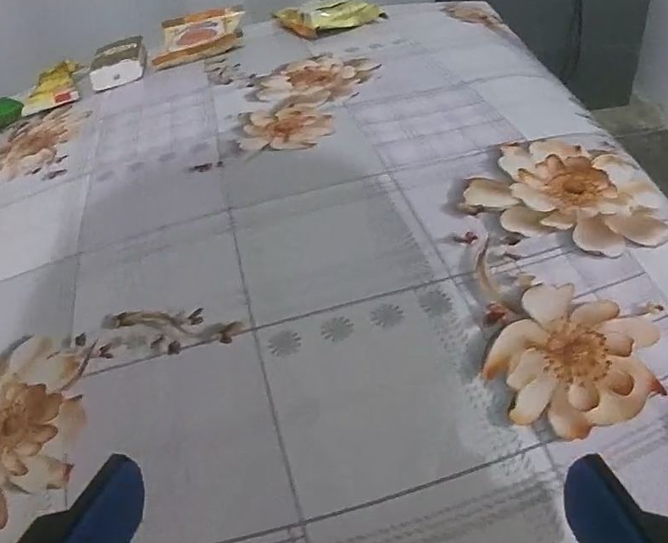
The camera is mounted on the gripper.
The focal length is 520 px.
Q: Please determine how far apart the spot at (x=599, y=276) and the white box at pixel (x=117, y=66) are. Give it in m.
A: 0.461 m
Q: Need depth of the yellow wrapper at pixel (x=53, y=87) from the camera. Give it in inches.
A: Roughly 18.1 in.
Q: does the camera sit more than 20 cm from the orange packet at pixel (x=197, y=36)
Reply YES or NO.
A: YES
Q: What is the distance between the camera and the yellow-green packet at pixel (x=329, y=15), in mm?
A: Approximately 478 mm.
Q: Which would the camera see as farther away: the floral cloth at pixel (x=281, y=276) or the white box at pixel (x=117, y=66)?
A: The white box is more distant.
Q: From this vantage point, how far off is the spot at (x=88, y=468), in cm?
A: Depth: 20.3 cm.
